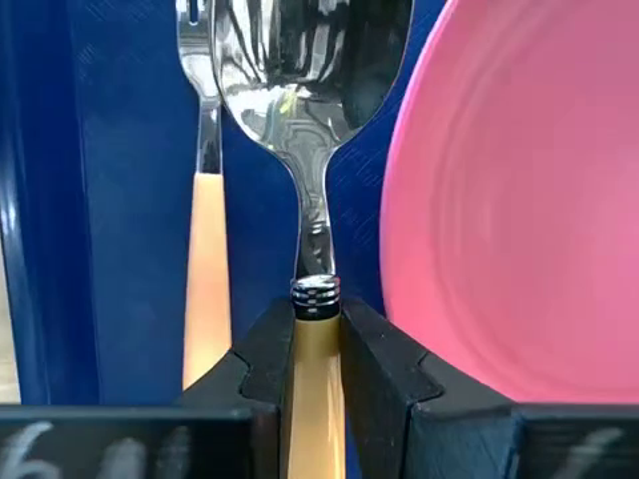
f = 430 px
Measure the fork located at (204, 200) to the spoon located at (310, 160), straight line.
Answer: About 6.3 cm apart.
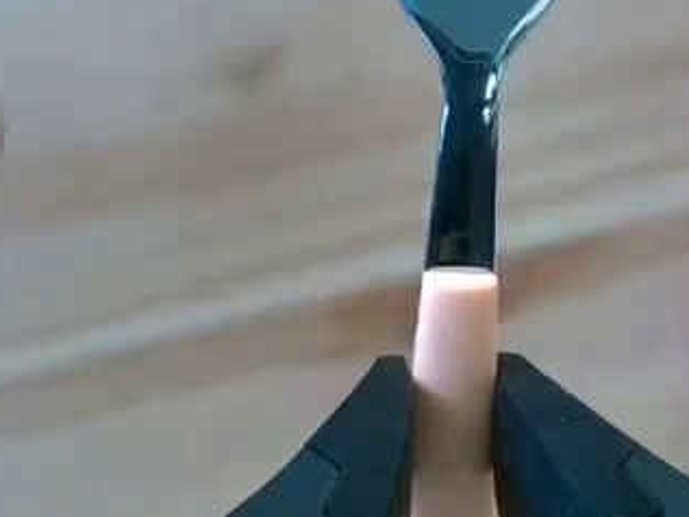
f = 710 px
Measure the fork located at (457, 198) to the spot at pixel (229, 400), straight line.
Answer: About 8.6 cm apart.
